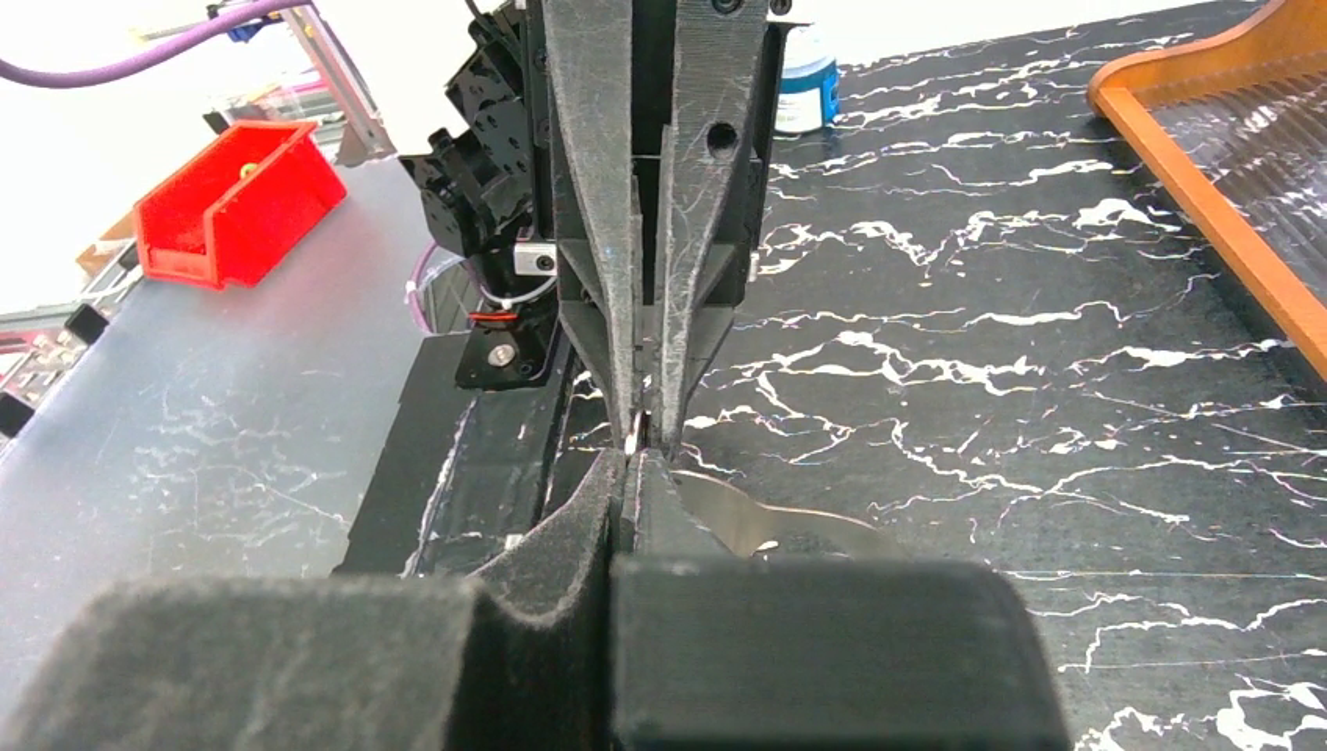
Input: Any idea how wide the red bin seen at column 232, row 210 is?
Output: 19.5 cm
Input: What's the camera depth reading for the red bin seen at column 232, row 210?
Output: 59.5 cm
